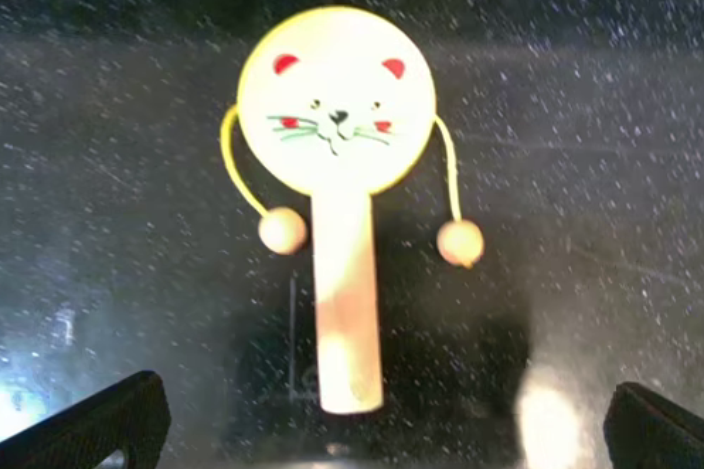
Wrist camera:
Give the two-axis move, ignoring depth, that centers the gripper on the dangly beads at <459, 241>. Measure in cm. Answer in a sentence.
2 cm right and 2 cm up should do it.

Work out how far the dangly beads at <459, 241> is from the camera's viewpoint. Measure in cm. Tell me briefly.
Close to 12 cm.

